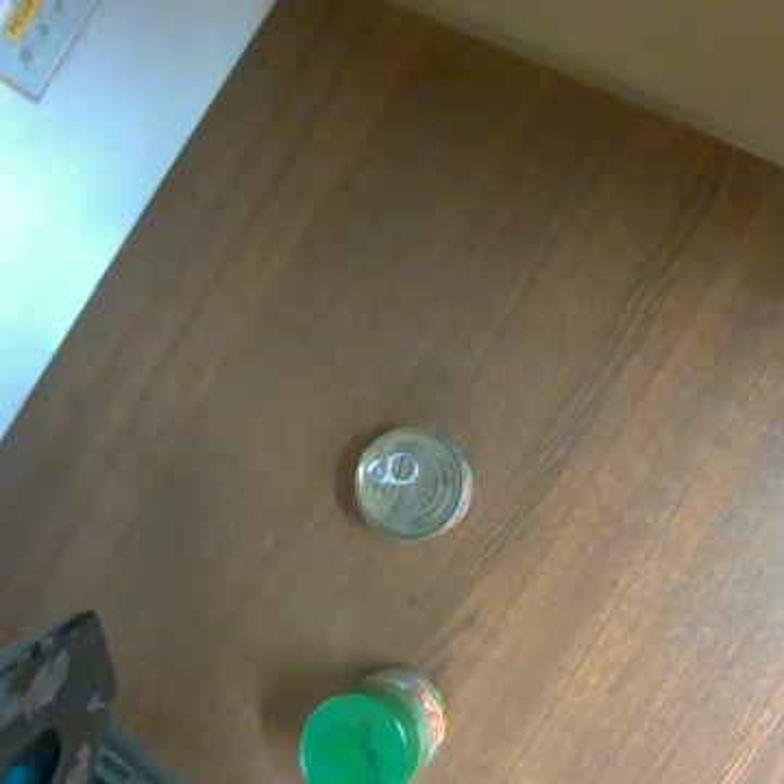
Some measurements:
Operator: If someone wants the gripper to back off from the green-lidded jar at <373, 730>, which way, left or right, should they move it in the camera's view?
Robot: Right
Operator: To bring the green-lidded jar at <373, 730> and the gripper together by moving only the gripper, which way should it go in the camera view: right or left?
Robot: Left
